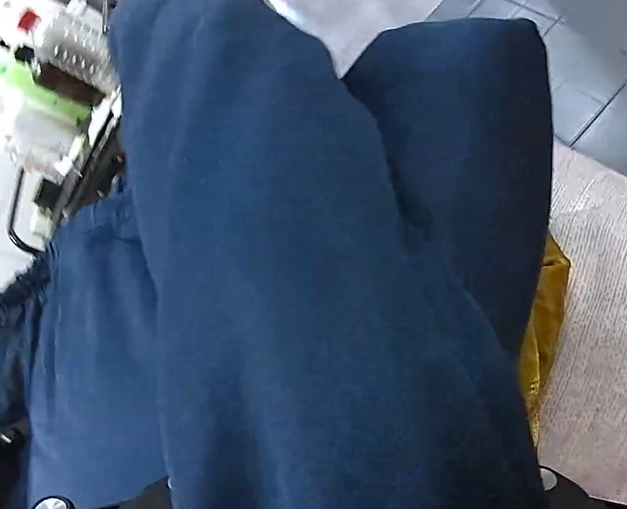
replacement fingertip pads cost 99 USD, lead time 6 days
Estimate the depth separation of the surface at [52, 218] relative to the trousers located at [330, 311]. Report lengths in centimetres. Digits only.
55.9
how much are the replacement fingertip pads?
The replacement fingertip pads cost 99 USD.
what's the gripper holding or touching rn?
navy blue fabric
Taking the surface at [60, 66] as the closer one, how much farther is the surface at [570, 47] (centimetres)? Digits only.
43.5
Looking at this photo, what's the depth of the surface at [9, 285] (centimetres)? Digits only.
35.2
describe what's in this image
A close-up of navy blue fabric, likely a garment with a gathered elastic edge, with a shiny gold item and a pale ribbed surface on the right and clear bottles at the top left.
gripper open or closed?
looks open, jaws wide apart
